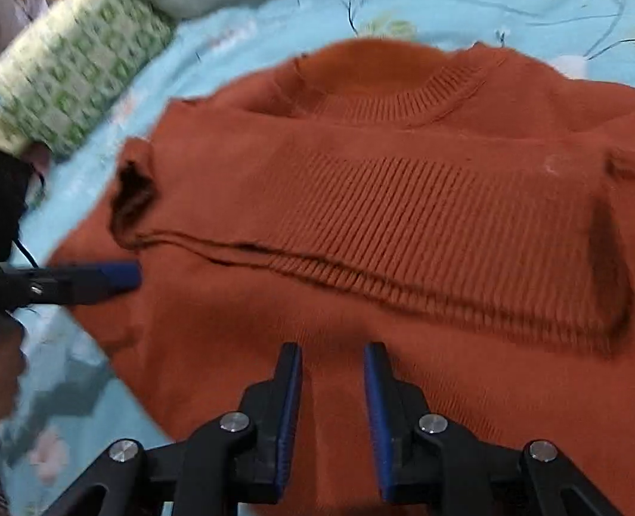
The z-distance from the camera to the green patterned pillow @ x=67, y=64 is 19 inches.
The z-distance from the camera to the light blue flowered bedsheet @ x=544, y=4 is 8 inches.
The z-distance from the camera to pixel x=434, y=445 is 3 inches.
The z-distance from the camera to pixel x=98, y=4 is 19 inches.
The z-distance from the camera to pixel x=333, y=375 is 5 inches.
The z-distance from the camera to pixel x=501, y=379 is 4 inches.
